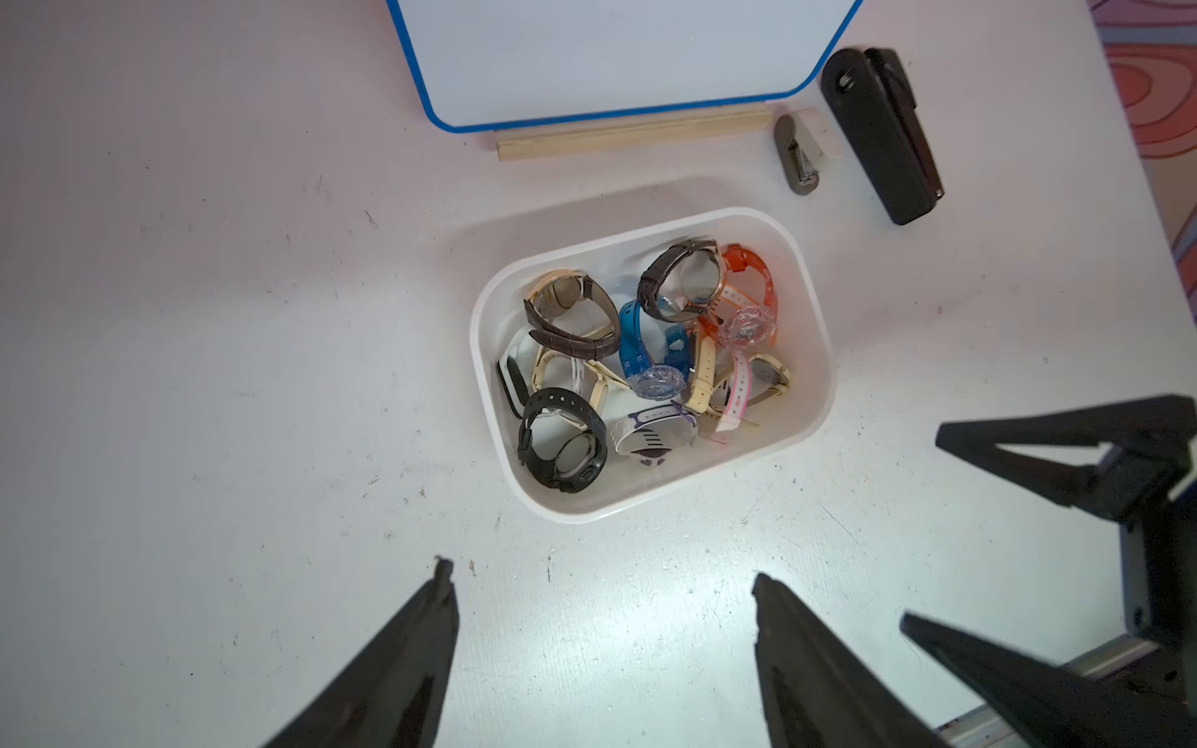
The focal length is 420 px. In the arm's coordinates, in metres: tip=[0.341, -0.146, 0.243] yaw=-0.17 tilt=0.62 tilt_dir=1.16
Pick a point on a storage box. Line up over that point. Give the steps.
Storage box: at (610, 508)
Going straight down, the gripper lands at: (552, 482)
Error right in the picture: about 0.035 m
Error up in the picture: about -0.011 m
Picture right, in the arm's axes = (cos(yaw), sin(yaw)) = (cos(-0.17), sin(-0.17)) = (0.986, -0.169)
Picture up, in the arm's axes = (-sin(yaw), cos(yaw)) = (0.169, 0.986)
Move = error right * picture right + error up * picture up = 0.035 * (0.986, -0.169) + (-0.011) * (0.169, 0.986) = (0.033, -0.017) m
Goal = tip + move = (0.341, -0.146) + (0.033, -0.017) = (0.374, -0.163) m
Length of the move = sqrt(0.033^2 + (-0.017)^2) = 0.037 m
Lined up already (within 0.02 m)? 0.037 >= 0.02, so no
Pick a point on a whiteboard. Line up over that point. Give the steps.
Whiteboard: at (616, 52)
Going straight down, the gripper lands at: (552, 482)
Error right in the picture: about 0.034 m
Error up in the picture: about 0.262 m
Picture right, in the arm's axes = (cos(yaw), sin(yaw)) = (cos(-0.17), sin(-0.17)) = (0.986, -0.169)
Picture up, in the arm's axes = (-sin(yaw), cos(yaw)) = (0.169, 0.986)
Move = error right * picture right + error up * picture up = 0.034 * (0.986, -0.169) + 0.262 * (0.169, 0.986) = (0.078, 0.253) m
Goal = tip + move = (0.341, -0.146) + (0.078, 0.253) = (0.419, 0.107) m
Length of the move = sqrt(0.078^2 + 0.253^2) = 0.265 m
Lined up already (within 0.02 m)? 0.265 >= 0.02, so no
